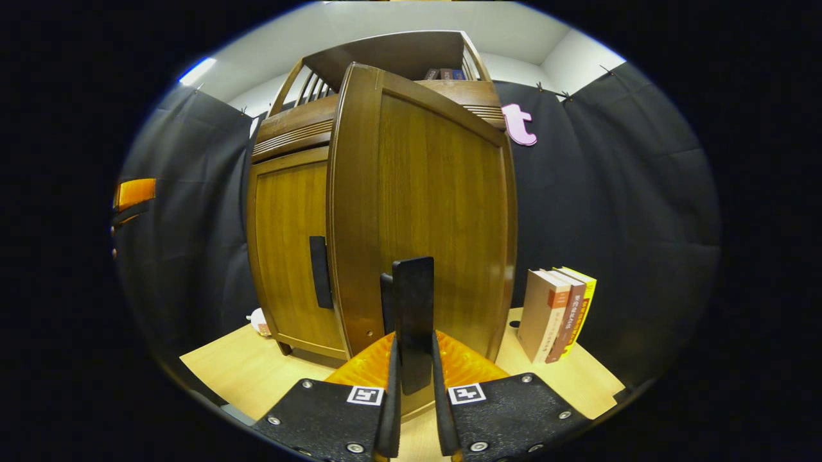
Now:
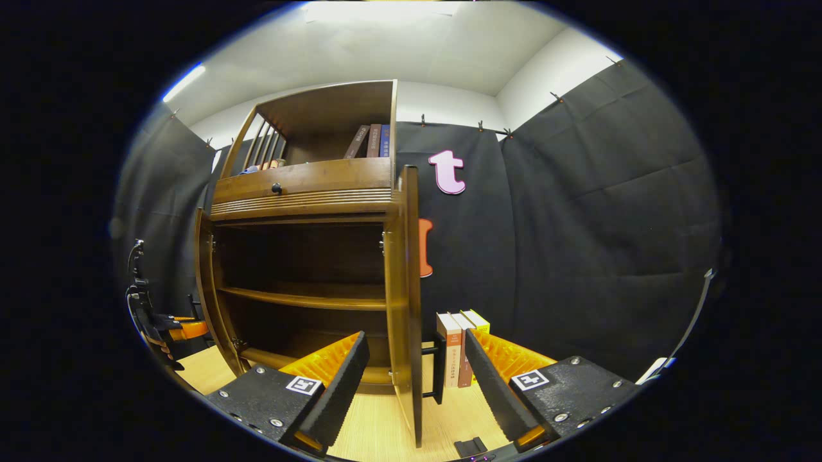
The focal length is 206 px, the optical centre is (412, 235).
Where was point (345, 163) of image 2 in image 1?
[439, 83]
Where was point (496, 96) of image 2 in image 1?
[541, 65]
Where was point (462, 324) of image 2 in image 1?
[567, 280]
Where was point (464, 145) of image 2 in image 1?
[528, 101]
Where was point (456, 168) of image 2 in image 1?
[525, 121]
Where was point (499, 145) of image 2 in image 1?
[562, 106]
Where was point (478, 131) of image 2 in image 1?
[538, 91]
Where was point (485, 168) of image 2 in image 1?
[552, 125]
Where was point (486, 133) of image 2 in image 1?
[546, 94]
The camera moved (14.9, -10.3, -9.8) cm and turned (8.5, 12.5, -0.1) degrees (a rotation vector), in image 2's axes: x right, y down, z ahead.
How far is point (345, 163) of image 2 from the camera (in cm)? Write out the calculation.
Match in image 1: (439, 83)
Lens distortion: too large to triangulate
Depth by eye ≈ 46.0 cm
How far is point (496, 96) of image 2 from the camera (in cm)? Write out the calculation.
Match in image 1: (541, 65)
Lens distortion: too large to triangulate
Depth by eye ≈ 188.0 cm
